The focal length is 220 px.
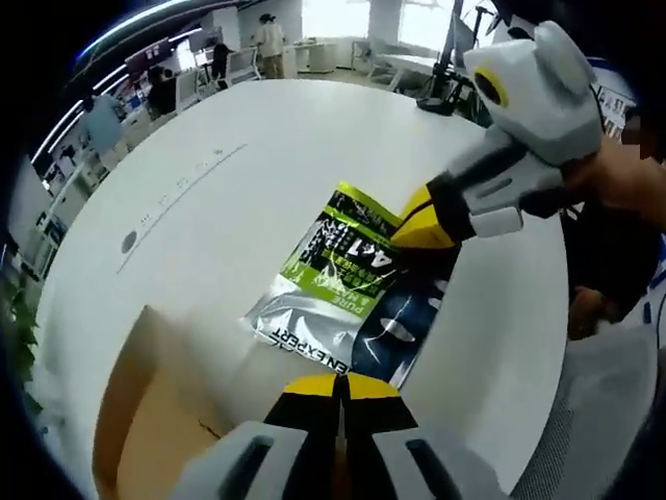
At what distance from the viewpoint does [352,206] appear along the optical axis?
0.173 metres

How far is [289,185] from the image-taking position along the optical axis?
9.70 inches

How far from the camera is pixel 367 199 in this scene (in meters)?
0.171

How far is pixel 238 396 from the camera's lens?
0.141m

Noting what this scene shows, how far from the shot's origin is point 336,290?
176 mm

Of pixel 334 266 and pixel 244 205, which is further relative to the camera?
pixel 244 205

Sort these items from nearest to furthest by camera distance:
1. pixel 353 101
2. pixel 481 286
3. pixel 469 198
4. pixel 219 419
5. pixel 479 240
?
pixel 469 198 < pixel 219 419 < pixel 481 286 < pixel 479 240 < pixel 353 101

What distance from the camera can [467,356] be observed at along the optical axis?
158mm

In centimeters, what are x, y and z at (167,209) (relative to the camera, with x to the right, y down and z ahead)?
(-26.0, -9.0, 23.6)

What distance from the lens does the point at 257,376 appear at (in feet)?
0.493

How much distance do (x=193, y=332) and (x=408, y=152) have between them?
0.360m

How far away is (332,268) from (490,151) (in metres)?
0.151

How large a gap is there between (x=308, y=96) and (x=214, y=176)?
353mm

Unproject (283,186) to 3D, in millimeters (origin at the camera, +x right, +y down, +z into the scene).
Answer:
(-73, -102, 246)

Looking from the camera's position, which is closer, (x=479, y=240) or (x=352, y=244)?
(x=352, y=244)

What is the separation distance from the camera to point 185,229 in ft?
0.713

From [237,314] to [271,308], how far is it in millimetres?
33
